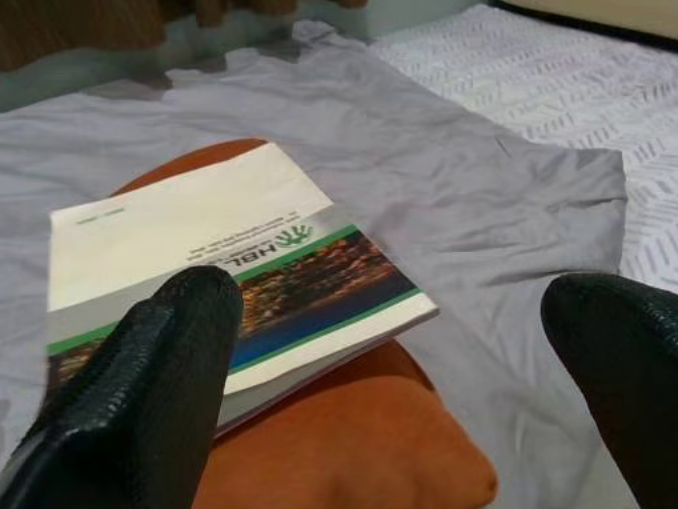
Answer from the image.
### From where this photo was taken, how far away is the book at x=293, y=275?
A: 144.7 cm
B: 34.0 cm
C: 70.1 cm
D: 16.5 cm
B

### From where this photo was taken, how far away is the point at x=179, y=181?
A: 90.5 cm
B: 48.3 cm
B

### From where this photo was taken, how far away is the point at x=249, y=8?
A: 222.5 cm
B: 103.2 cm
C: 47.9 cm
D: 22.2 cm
B

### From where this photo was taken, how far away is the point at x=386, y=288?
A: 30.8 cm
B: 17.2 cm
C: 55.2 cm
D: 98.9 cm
A

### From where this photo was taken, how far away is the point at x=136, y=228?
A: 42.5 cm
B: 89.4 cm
A

